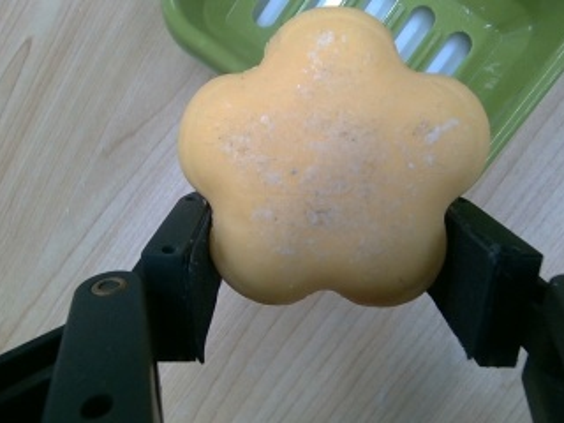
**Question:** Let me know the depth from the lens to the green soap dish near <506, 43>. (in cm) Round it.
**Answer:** The camera is 14cm from the green soap dish near <506, 43>.

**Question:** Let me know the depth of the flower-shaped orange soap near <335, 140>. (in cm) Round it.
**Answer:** The camera is 6cm from the flower-shaped orange soap near <335, 140>.

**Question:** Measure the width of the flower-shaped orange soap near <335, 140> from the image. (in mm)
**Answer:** That'd be about 54mm.

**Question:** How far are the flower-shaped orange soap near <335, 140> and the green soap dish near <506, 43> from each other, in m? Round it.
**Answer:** Around 0.12m.

